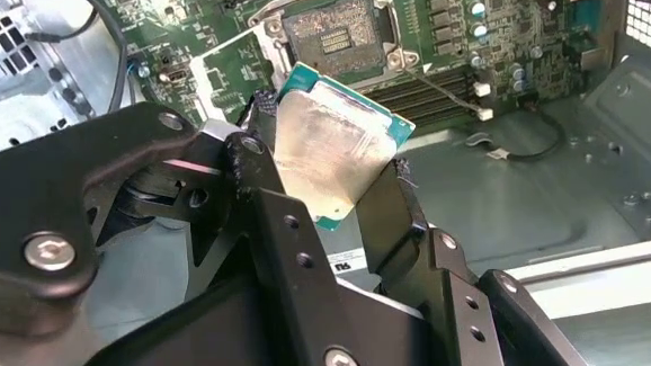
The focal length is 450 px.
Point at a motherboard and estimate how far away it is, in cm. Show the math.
Location: (402, 3)
Edges: (118, 20), (598, 20)
Span in pixels = 598 - 118 = 480 px
Physical span ≈ 30.8 cm
Depth = focal length × physical span / span in pixels = 450 × 30.8 / 480 = 28.9 cm
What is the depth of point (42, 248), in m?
0.061
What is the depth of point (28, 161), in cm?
7.3
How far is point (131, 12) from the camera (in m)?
0.292
